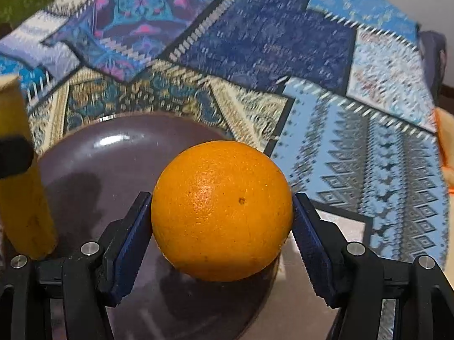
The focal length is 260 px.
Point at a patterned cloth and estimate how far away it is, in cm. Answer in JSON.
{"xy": [308, 72], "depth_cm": 27.1}
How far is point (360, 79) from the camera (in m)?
0.27
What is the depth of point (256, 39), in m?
0.32
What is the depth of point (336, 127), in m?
0.23
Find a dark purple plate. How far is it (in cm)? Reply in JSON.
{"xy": [176, 321], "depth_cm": 11.8}
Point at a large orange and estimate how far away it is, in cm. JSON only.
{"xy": [222, 202], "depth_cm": 9.3}
